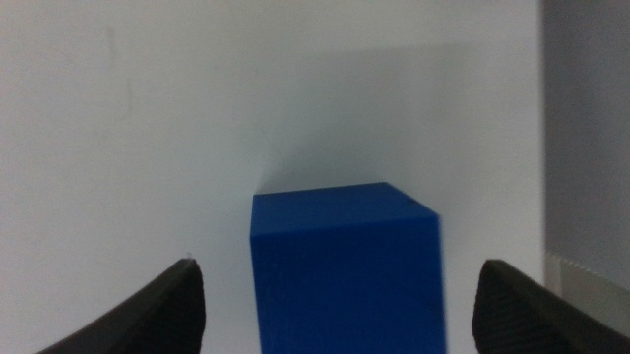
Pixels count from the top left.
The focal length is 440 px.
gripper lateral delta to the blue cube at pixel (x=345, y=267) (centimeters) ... right 0.1
